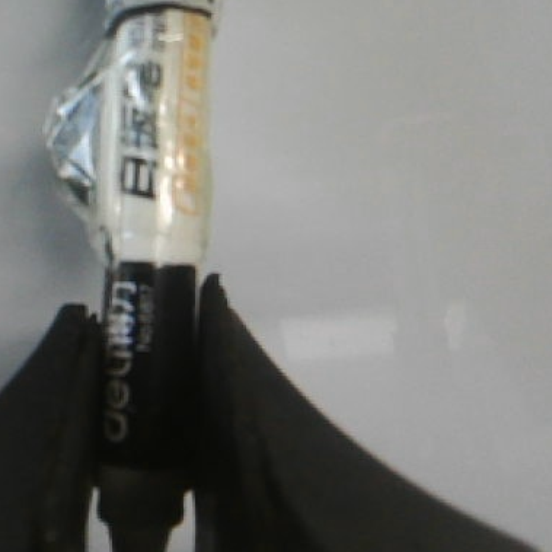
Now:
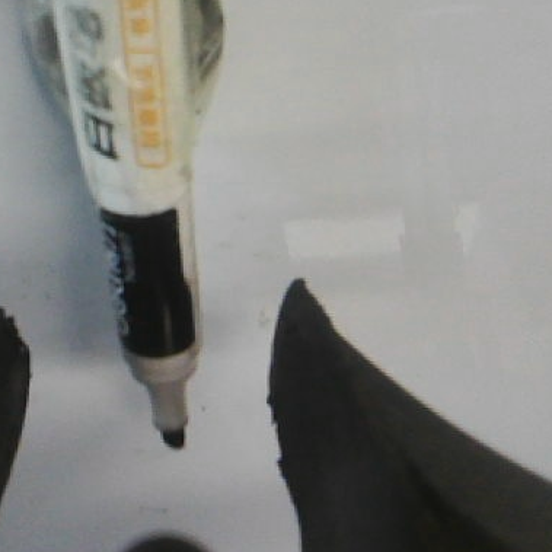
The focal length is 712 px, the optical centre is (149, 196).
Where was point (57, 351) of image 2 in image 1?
hidden
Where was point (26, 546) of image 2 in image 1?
out of view
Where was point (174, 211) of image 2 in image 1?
moved
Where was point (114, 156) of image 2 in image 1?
moved
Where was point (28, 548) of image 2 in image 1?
out of view
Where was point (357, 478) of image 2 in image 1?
on the gripper
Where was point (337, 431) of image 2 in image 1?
on the gripper
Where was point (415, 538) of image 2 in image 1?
on the gripper
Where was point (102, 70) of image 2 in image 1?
moved
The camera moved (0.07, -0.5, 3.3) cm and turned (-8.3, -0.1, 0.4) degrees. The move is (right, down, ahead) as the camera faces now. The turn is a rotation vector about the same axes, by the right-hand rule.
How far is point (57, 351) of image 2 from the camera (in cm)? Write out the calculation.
Match in image 1: hidden, so can't triangulate
Depth ≈ 15.9 cm
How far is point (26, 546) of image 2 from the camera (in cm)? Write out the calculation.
Match in image 1: out of view, so can't triangulate
Depth ≈ 19.9 cm
